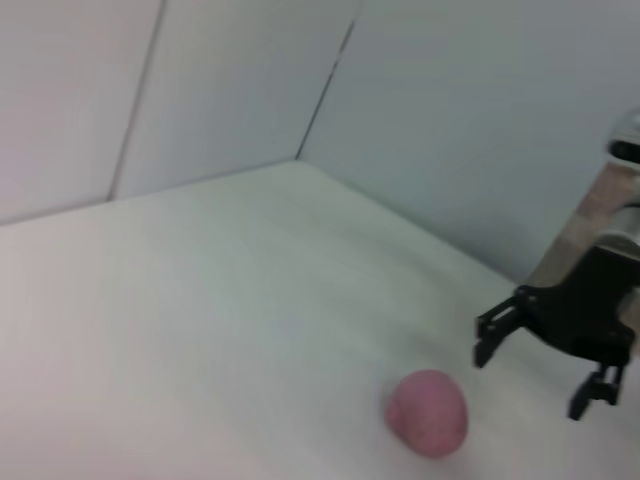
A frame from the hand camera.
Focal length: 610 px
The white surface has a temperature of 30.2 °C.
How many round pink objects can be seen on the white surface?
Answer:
There is one round pink object on the surface.
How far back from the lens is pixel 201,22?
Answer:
Along the camera's viewing axis, pixel 201,22 is 0.590 m out.
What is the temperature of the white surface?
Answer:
30.2 °C
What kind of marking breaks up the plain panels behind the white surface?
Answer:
Thin, dark, straight lines run up between the panels.
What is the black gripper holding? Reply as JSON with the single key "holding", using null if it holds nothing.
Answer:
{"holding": null}
